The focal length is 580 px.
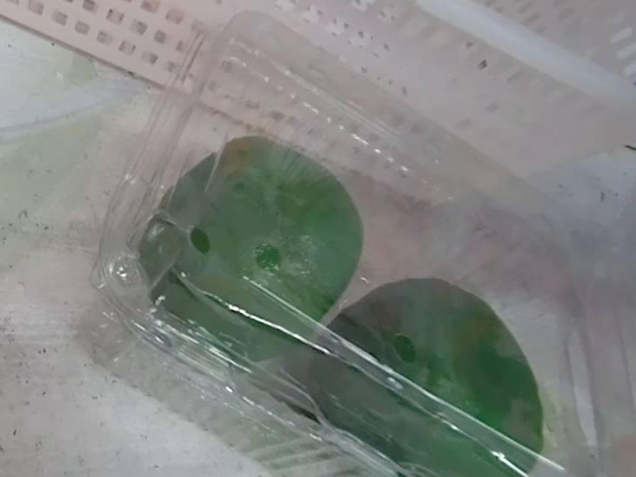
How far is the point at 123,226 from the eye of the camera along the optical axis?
0.22 m

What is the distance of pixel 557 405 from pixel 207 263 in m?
0.21

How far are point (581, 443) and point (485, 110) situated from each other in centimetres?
14.9

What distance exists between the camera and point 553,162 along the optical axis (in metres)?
0.29

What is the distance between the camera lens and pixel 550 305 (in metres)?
0.36

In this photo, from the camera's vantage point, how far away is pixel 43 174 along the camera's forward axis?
207 mm

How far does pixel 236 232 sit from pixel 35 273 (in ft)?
0.23

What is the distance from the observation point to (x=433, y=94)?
26.1cm

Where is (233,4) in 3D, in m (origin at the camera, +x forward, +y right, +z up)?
(0.223, -0.032, 0.080)

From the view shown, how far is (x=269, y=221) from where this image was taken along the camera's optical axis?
0.20 meters

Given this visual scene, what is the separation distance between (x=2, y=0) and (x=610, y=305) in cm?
34.4

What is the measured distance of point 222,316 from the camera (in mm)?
162

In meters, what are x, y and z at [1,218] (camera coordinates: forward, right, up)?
(0.186, -0.109, 0.007)

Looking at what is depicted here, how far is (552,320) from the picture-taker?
0.35 meters

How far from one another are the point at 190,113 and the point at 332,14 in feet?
0.25

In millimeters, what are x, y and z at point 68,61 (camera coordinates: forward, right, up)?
(242, -106, 74)

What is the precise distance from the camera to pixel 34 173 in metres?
0.20
